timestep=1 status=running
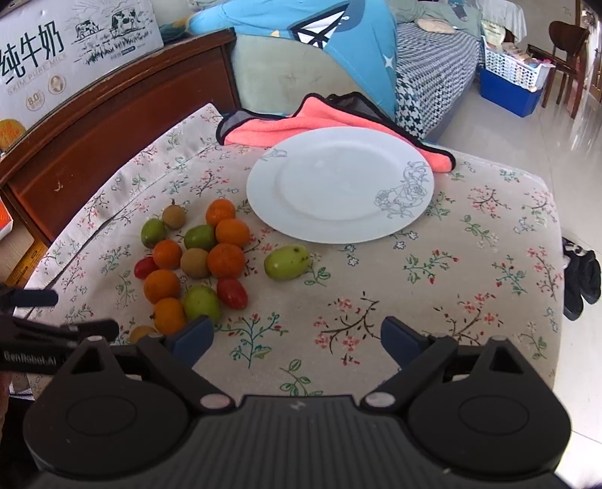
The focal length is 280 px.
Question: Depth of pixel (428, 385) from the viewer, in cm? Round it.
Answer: Depth: 6 centimetres.

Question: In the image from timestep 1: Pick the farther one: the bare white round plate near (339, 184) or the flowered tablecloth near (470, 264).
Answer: That's the bare white round plate.

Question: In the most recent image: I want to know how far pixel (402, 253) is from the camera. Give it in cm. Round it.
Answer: Around 24 centimetres.

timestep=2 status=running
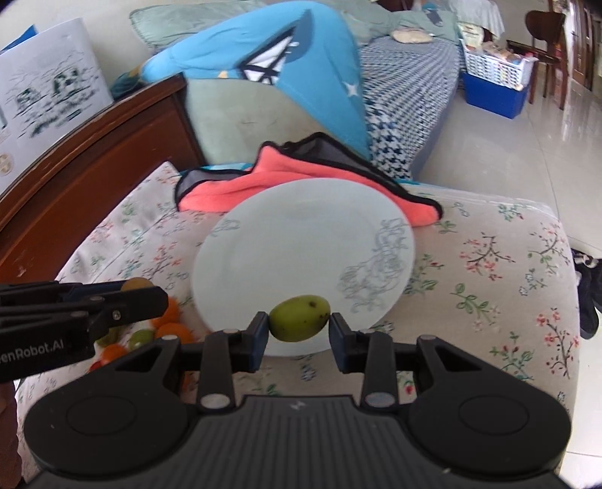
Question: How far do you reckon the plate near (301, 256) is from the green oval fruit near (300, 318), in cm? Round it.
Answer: Looks like 13 centimetres.

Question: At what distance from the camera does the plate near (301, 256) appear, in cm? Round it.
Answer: Somewhere near 26 centimetres.

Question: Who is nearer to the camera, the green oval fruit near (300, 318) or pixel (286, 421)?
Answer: Closer: pixel (286, 421)

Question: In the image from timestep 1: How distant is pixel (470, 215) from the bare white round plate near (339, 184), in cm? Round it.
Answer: It's about 15 centimetres.

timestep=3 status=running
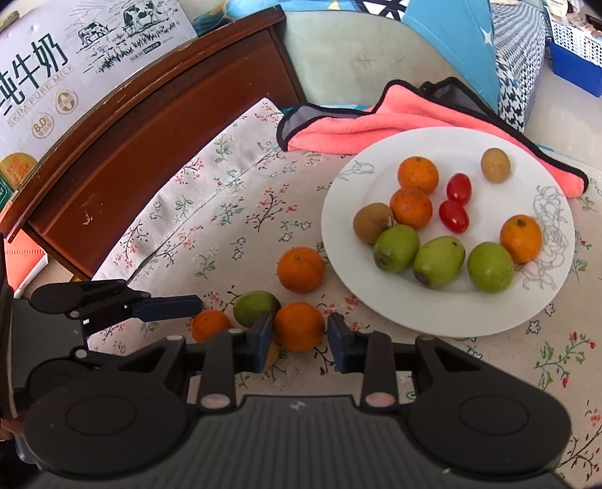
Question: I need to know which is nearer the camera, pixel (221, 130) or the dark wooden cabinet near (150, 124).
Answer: Closer: the dark wooden cabinet near (150, 124)

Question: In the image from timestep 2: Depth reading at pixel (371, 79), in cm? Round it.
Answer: It's roughly 48 centimetres from the lens.

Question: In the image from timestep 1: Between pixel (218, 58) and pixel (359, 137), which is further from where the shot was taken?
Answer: I'd go with pixel (218, 58).

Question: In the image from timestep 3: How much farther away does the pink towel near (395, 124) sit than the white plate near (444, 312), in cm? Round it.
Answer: Something like 11 centimetres.

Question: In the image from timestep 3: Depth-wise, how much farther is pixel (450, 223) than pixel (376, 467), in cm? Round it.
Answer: The gap is 14 centimetres.

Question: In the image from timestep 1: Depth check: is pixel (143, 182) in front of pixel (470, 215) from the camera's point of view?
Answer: Nope.

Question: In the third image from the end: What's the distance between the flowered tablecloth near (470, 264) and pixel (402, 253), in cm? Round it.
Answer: 7 centimetres

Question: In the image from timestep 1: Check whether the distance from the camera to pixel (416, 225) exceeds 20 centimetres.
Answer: Yep.

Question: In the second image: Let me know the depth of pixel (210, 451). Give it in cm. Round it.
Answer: I'd estimate 4 centimetres.

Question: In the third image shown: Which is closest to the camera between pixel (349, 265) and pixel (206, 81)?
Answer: Pixel (349, 265) sits closer.

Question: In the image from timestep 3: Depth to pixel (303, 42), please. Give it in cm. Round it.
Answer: 34 centimetres.

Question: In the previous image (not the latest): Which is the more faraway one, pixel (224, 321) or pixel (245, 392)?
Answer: Farther: pixel (224, 321)

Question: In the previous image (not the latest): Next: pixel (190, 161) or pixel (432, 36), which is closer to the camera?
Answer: pixel (190, 161)

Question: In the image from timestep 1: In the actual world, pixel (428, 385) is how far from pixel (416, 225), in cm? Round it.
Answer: About 22 centimetres, straight-line.

